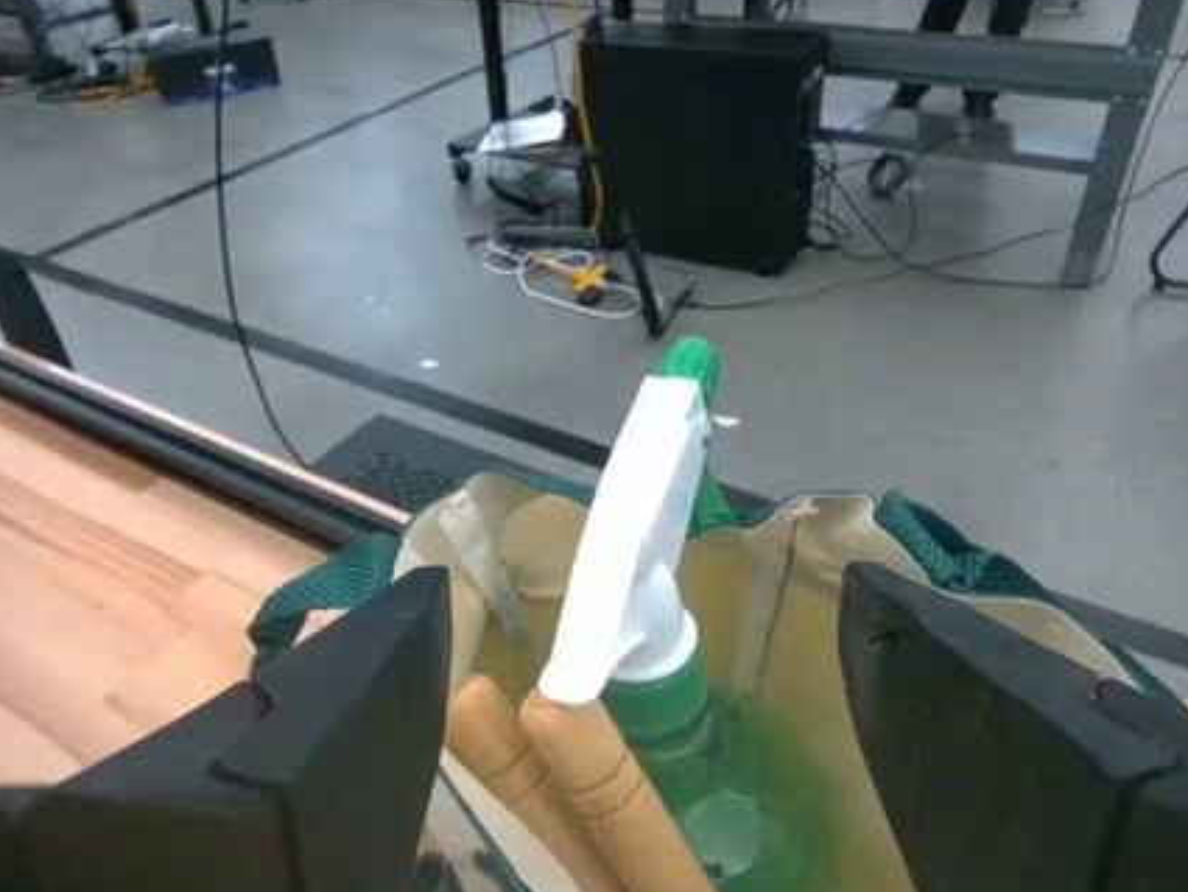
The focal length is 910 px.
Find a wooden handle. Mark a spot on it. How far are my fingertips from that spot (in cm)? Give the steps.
Where the fingertips would meet: pixel (654, 603), depth: about 10.9 cm
Wooden handle: pixel (594, 767), depth: about 16.4 cm
Forward = object depth - fingertip depth = 16.4 - 10.9 = 5.5 cm
Right of the fingertips: about -0.6 cm
Down from the fingertips: about 3.9 cm
Distance = sqrt(forward^2 + right^2 + down^2) = sqrt(5.5^2 + (-0.6)^2 + 3.9^2) = 6.8 cm
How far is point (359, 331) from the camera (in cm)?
238.0
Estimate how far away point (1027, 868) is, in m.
0.07
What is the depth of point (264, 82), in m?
4.31
